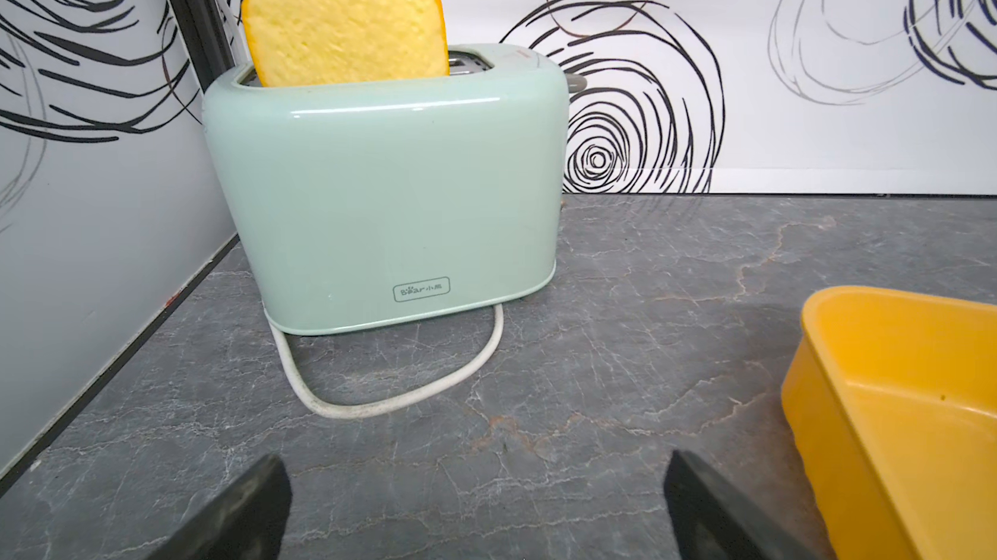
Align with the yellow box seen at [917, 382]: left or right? right
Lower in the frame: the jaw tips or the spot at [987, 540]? the spot at [987, 540]
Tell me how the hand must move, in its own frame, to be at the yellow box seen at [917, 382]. 27.0 centimeters to the right, 9.2 centimeters down and 11.9 centimeters forward
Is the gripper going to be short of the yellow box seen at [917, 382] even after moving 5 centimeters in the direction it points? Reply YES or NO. YES
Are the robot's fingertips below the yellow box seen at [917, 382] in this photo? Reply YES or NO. YES
